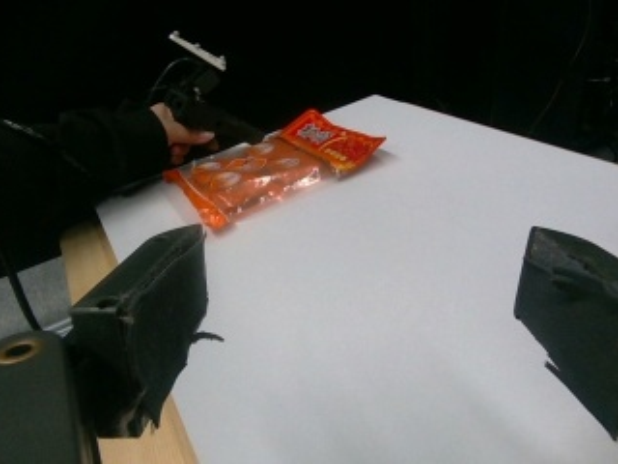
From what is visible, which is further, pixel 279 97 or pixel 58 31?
pixel 279 97

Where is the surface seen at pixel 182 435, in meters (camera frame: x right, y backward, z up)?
(-0.084, -0.281, -0.136)

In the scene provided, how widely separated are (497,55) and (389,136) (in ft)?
3.509

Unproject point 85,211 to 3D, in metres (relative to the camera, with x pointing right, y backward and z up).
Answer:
(-0.289, -0.549, 0.026)

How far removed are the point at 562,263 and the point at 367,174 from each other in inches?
17.53

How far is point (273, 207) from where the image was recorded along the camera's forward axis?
486 mm

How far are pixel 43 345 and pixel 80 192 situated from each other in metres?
0.512

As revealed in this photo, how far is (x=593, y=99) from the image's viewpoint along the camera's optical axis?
1.572 m

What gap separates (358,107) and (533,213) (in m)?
0.391

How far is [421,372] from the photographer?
0.282m

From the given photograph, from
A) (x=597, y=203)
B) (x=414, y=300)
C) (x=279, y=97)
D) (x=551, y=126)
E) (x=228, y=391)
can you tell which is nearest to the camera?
(x=228, y=391)

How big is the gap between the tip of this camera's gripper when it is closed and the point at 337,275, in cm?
26.7

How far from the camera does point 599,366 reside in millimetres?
72

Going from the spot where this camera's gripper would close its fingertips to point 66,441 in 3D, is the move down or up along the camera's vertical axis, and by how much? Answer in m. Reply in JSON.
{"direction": "down", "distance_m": 0.017}

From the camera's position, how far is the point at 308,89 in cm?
140.6

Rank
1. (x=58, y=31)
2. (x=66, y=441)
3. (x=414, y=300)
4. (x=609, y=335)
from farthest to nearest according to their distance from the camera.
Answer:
(x=58, y=31)
(x=414, y=300)
(x=609, y=335)
(x=66, y=441)

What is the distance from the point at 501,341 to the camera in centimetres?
29.1

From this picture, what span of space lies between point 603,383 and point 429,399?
211 mm

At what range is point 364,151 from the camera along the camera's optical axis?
538mm

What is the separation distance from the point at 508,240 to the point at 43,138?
0.497 meters

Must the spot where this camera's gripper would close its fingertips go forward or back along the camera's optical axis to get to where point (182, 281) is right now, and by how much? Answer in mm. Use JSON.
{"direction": "back", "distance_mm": 29}

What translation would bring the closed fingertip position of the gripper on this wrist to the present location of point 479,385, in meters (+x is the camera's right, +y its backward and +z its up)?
(0.098, -0.154, -0.092)

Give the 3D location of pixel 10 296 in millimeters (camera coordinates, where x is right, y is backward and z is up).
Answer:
(-1022, -1456, -222)

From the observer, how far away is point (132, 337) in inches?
2.58

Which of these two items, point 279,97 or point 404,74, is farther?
point 404,74

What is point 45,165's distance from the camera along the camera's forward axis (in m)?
0.474
